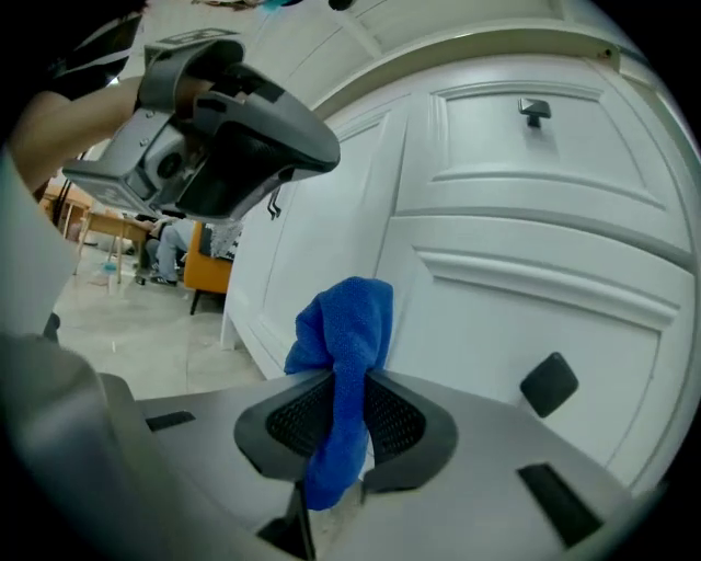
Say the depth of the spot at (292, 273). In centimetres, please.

25.7 cm

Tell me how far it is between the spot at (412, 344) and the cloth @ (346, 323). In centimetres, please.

5.8 cm

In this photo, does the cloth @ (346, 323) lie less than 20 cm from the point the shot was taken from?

Yes

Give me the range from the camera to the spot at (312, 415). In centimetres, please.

7.2 cm

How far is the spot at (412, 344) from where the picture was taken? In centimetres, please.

12.0 cm

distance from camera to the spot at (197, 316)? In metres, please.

0.736 m

